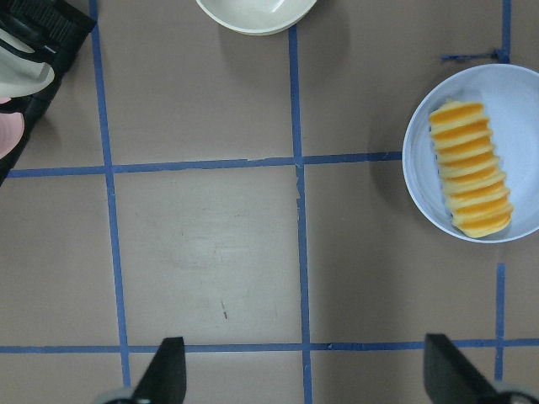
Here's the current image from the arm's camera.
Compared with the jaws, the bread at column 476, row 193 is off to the right.
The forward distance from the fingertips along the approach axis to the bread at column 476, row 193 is 273 mm.
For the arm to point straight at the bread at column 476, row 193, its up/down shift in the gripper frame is 39 mm up.
